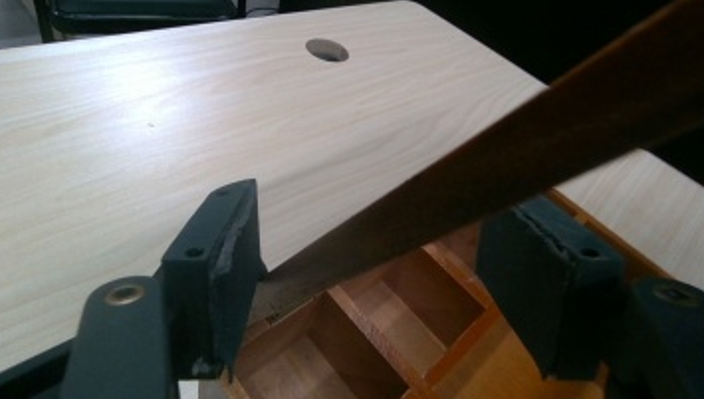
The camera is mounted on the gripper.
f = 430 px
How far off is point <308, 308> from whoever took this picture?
21.3 cm
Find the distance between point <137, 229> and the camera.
25.6 cm
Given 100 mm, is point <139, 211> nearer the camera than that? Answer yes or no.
no
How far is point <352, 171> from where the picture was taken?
34.7 cm
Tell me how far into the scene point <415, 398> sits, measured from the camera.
18.4 cm
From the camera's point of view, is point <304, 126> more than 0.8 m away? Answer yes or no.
no
